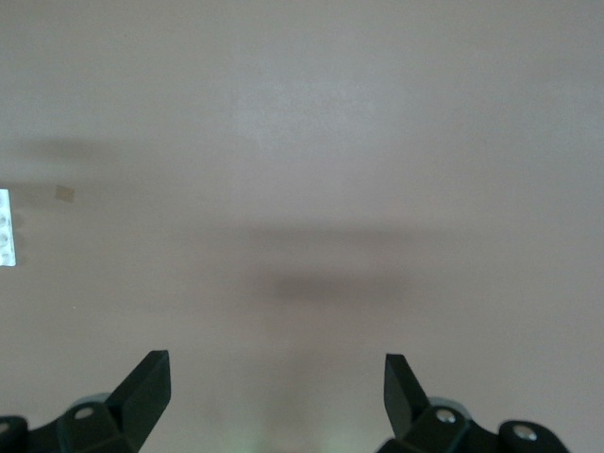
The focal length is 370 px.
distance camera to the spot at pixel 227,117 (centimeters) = 54.6
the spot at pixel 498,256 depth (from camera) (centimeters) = 56.8
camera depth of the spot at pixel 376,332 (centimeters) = 59.9
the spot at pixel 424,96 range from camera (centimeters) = 52.9
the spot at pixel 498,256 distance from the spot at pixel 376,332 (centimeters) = 22.8
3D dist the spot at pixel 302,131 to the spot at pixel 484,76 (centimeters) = 27.3
